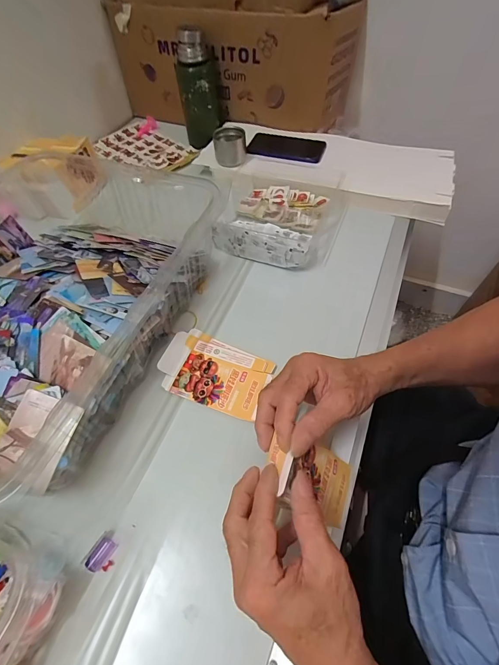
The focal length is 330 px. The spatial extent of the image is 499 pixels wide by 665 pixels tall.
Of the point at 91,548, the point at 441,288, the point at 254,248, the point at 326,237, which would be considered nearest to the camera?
the point at 91,548

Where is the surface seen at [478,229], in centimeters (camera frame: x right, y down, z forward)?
(83.7, -37.5, 120.6)

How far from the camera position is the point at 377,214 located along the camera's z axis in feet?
2.052

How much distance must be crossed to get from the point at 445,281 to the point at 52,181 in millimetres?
1383

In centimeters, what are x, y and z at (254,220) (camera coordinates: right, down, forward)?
(0.9, -21.0, 61.7)

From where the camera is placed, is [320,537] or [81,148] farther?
[81,148]

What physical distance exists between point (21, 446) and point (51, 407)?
4.4cm

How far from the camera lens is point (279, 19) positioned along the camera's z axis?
62.1 cm

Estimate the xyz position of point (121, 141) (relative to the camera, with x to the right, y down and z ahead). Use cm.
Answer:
(-32.0, -47.8, 82.8)

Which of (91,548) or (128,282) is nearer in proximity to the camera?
(91,548)

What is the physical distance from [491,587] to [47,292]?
521mm

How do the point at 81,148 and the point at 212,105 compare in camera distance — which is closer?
the point at 81,148

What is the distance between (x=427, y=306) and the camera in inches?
55.30

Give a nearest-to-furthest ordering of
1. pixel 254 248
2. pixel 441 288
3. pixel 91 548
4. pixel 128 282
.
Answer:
pixel 91 548, pixel 128 282, pixel 254 248, pixel 441 288

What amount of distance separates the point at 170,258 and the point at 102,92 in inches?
25.96

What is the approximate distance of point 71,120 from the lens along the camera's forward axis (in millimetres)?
807

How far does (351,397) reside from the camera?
0.302 m

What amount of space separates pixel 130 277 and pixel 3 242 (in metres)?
0.238

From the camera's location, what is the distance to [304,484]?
0.894 feet

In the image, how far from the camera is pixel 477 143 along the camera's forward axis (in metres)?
0.925

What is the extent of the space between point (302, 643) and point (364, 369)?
21.9 centimetres

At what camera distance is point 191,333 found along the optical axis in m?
0.469

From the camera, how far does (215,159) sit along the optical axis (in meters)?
0.674
